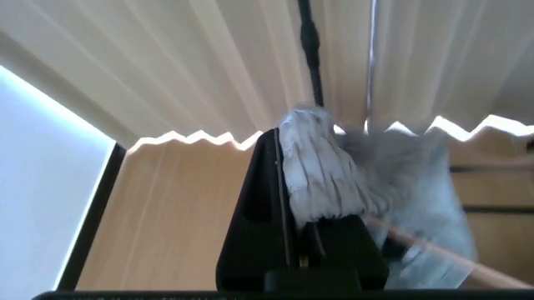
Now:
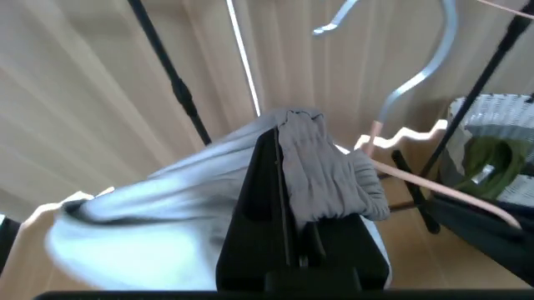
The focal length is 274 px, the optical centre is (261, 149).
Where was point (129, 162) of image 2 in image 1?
[222, 109]
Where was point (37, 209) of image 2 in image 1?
[139, 140]
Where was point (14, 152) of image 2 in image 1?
[127, 87]
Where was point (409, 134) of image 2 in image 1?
out of view
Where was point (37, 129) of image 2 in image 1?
[146, 67]
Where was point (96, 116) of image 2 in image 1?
[199, 58]
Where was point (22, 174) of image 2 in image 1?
[131, 108]
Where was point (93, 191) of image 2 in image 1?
[185, 132]
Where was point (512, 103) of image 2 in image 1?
out of view
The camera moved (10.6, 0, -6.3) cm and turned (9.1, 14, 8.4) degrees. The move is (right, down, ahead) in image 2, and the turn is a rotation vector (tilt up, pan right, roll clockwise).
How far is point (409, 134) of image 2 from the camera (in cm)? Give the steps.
Same point in image 1: out of view, so can't triangulate
Depth by eye ≈ 128.3 cm
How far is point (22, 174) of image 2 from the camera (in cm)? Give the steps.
Same point in image 1: (131, 108)
Lens distortion: small
With the camera's turn undone = (131, 108) rotated by (-9.1, -14, -8.4) degrees = (35, 177)
Shift in x = 35 − 22 = 13 px
Pixels from centre = 35 − 261 = -226 px
Depth = (focal length × move right − pixels from centre × move ahead) / shift = (274 × 10.6 − (-226) × (-6.3)) / 13 = (2904.4 − 1423.8) / 13 = 1480.6 / 13 = 113.9 cm
